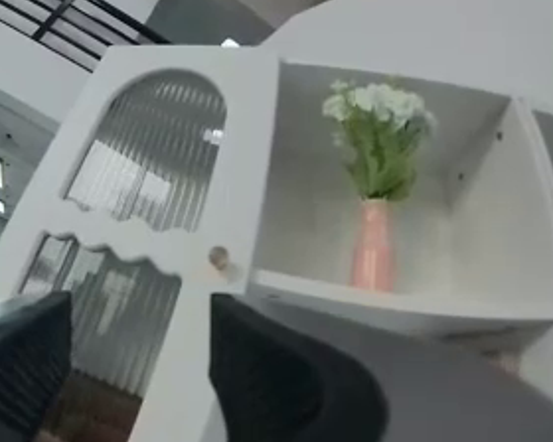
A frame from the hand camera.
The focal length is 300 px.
As seen in the photo, which lies farther from the camera: the cabinet door at [145, 170] or the point at [281, 133]?
Answer: the point at [281, 133]
depth check: the point at [386, 298] beyond the vase at [372, 237]? (Y/N)
Answer: N
Estimate the camera's range to the point at [64, 354]. In centimeters, please. Roughly is fine.
Answer: ~8 cm
Please verify whether the lens is less than 62 cm from the point at [20, 34]. (Y/N)
Answer: N
Depth reading at the point at [44, 245] in centimeters? Roughly is fine.
Answer: ~27 cm
Compare the depth of the point at [178, 6] and the point at [44, 328]; which is closer to the camera?
Answer: the point at [44, 328]
What's the length of the vector from the vase at [372, 237] to the point at [386, 298] in centimeters? Roughly is fine.
Answer: ~10 cm
